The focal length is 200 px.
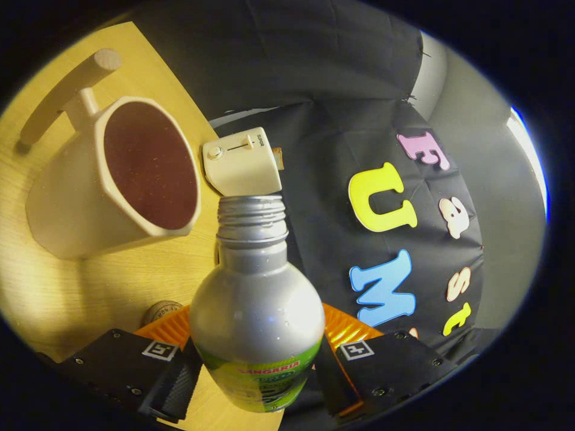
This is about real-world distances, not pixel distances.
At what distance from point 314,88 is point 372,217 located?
784 millimetres

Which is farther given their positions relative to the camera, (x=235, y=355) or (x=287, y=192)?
(x=287, y=192)

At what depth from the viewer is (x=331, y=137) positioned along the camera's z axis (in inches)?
32.47

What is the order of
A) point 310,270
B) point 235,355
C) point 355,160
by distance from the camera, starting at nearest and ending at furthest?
point 235,355 < point 310,270 < point 355,160

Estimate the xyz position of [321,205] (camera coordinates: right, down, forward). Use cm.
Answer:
(13.1, -4.6, 73.3)

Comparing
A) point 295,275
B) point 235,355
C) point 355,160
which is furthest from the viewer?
point 355,160

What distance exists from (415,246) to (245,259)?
2.734 ft

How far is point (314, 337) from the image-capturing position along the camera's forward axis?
0.244ft

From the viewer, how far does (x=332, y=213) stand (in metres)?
0.723

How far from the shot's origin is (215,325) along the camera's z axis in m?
0.065

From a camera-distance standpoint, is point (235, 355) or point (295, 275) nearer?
point (235, 355)

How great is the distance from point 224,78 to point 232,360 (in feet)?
3.262

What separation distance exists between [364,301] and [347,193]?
48.0cm

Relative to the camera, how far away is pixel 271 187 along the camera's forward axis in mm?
497

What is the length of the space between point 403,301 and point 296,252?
0.519 m

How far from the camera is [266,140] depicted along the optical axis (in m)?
0.395

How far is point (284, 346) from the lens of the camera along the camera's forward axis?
0.064 metres

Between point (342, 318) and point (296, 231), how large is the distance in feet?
1.980

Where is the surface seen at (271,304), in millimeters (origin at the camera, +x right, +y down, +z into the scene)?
(-5, 41, 70)

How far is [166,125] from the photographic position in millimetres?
76

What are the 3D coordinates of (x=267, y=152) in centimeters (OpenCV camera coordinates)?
(-3.8, -15.0, 39.0)

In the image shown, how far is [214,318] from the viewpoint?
0.067 meters
